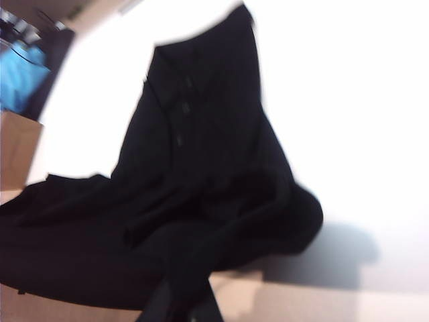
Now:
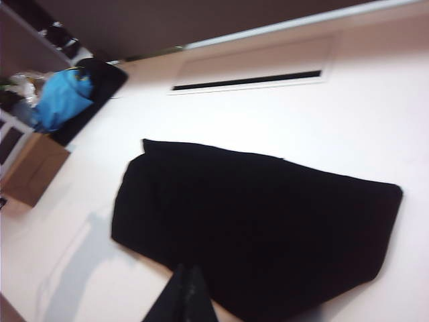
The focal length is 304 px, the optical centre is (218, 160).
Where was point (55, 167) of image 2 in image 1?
[33, 141]
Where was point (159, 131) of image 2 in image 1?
[119, 56]
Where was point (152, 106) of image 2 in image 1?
[106, 40]
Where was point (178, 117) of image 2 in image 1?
[133, 33]
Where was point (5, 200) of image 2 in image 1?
out of view
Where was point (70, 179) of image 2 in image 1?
[51, 145]
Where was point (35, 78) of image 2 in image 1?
out of view
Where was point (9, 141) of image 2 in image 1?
out of view
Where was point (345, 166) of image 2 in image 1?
out of view
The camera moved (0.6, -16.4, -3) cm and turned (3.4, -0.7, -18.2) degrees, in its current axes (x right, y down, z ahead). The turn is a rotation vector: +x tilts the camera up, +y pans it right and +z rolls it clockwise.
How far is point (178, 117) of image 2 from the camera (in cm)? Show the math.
Match in image 1: (133, 33)
Lens distortion: small
Without the rotation = (133, 33) rotated by (-3.4, 0.7, 18.2) degrees = (179, 35)
Shift in y = 35 - 117 = -82 px
Pixels from centre = 35 - 160 = -125 px
Depth = (focal length × move down - pixels from centre × move ahead) / shift = (304 × (-16.4) - (-125) × (-3)) / (-82) = (-4985.6 - 375) / (-82) = -5360.6 / (-82) = 65.4 cm
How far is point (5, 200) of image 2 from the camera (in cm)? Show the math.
Match in image 1: out of view, so can't triangulate
Depth ≈ 91.5 cm
